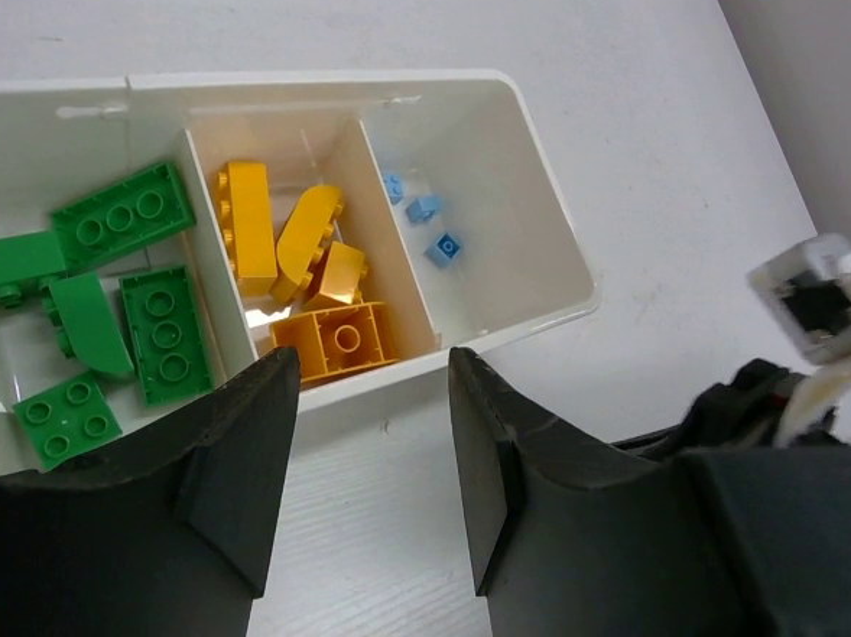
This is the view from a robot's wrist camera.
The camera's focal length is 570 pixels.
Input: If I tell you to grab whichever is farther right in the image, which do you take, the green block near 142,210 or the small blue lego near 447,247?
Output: the small blue lego
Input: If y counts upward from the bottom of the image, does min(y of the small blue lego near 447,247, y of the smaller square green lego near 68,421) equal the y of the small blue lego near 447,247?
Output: no
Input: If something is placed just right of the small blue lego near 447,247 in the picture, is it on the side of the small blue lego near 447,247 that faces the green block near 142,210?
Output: no
